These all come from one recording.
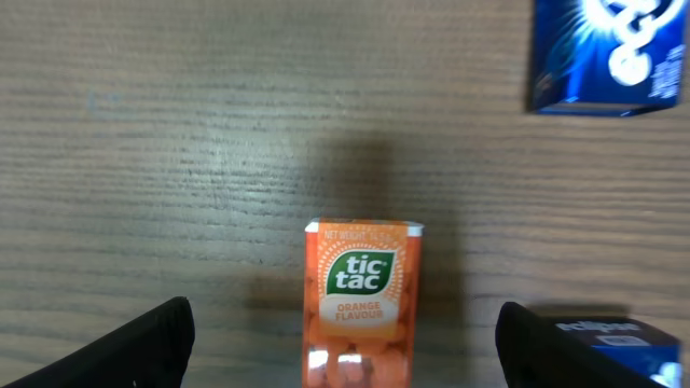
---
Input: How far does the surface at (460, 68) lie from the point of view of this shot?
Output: 125 mm.
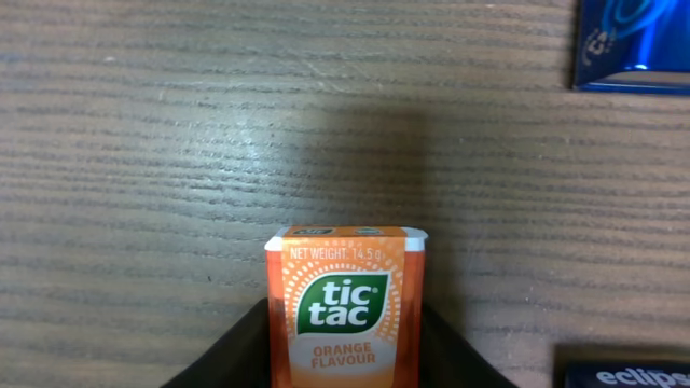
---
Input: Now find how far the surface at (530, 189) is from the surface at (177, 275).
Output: 100 mm.
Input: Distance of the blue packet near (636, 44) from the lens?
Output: 75 mm.
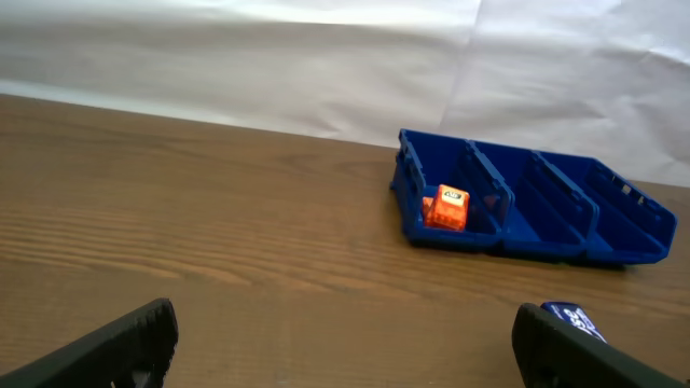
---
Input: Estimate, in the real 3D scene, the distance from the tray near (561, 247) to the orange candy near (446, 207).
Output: 134 mm.
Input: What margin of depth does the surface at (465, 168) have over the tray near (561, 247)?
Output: 78 mm.
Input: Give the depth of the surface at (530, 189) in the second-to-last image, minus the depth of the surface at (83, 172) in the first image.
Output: -27 mm.
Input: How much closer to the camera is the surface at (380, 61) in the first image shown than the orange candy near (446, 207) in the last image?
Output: 269 mm.
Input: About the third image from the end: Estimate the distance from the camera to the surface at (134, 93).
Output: 122 mm.
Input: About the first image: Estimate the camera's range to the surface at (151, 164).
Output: 123 mm.
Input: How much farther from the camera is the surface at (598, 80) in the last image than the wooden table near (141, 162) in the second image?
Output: 474 mm.
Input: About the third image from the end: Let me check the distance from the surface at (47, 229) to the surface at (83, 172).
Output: 24 mm.
